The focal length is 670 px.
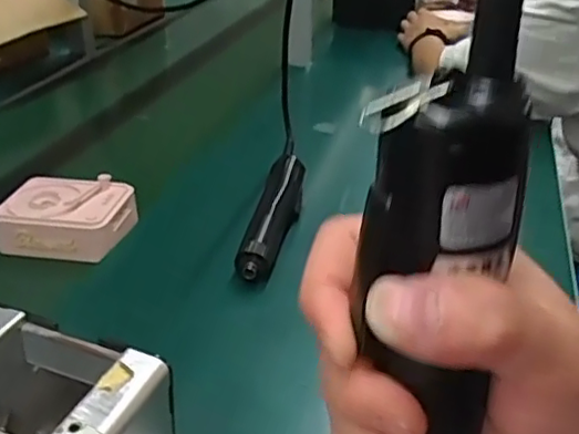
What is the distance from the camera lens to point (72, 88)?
4.004 ft

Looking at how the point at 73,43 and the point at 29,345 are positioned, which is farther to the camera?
the point at 73,43

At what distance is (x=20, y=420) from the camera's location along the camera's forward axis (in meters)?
0.356

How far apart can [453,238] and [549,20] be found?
80.9 centimetres

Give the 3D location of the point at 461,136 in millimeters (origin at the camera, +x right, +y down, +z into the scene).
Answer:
(41, -19, 161)

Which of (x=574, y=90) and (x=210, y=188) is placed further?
(x=210, y=188)

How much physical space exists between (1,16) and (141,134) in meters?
0.291

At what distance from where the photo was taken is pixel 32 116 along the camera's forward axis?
3.928ft

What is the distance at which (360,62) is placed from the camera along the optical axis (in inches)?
49.50

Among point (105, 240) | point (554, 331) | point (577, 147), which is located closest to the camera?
point (554, 331)

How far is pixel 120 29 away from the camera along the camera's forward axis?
4.595 feet

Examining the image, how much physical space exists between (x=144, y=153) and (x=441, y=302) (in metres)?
1.045

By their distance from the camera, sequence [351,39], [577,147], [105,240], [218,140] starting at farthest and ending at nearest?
[351,39]
[218,140]
[577,147]
[105,240]

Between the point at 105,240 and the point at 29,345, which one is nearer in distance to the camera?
the point at 29,345

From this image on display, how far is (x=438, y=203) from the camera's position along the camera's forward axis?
170 millimetres

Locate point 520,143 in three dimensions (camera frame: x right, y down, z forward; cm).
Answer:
(5.8, -1.9, 17.1)

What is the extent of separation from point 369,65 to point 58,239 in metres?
0.793

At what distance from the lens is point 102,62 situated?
1.239m

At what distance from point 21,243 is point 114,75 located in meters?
0.650

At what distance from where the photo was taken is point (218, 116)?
1.109 meters

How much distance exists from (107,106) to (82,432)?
1057 millimetres

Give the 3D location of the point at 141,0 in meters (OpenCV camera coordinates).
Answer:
(-0.319, -0.465, 1.434)

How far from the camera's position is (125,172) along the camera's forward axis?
1180 mm
